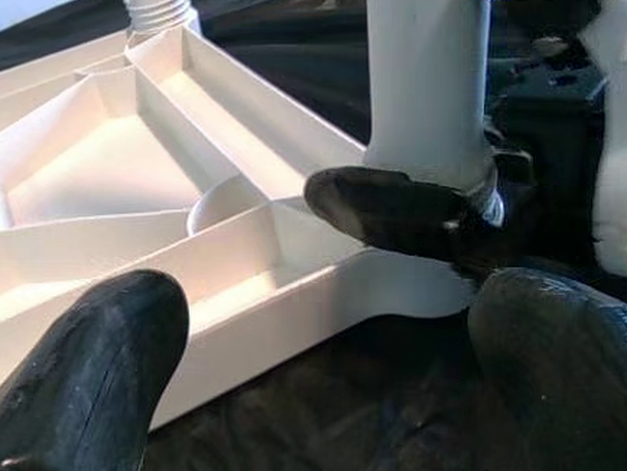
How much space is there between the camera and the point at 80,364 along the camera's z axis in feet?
0.22

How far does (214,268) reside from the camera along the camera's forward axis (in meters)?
0.24

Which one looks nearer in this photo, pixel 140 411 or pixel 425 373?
pixel 140 411

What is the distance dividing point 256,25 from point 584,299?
43.8 cm

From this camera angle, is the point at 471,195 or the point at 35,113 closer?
the point at 471,195

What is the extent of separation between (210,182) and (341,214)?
0.357 ft

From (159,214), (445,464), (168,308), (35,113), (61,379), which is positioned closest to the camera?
(61,379)

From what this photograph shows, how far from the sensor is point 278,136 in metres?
0.32

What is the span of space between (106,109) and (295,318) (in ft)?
0.85

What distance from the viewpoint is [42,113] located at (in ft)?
1.22

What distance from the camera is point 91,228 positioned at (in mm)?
253

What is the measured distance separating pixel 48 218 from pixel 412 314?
0.656ft

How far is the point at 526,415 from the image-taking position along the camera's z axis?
8.6 centimetres

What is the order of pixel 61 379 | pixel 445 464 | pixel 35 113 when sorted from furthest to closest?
1. pixel 35 113
2. pixel 445 464
3. pixel 61 379

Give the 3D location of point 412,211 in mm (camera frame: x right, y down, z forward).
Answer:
(32, -8, 194)

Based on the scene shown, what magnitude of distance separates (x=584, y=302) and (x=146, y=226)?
0.681 feet

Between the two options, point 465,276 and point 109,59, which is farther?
point 109,59

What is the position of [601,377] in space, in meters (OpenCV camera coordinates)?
(0.033, 0.017, 0.070)

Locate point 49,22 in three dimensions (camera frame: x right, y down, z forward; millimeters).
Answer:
(-282, -228, 623)

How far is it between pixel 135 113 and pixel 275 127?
4.98 inches

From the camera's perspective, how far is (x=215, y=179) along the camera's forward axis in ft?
0.96

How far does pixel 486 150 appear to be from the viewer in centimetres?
19.5

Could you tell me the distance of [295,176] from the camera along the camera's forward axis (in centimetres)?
29.9
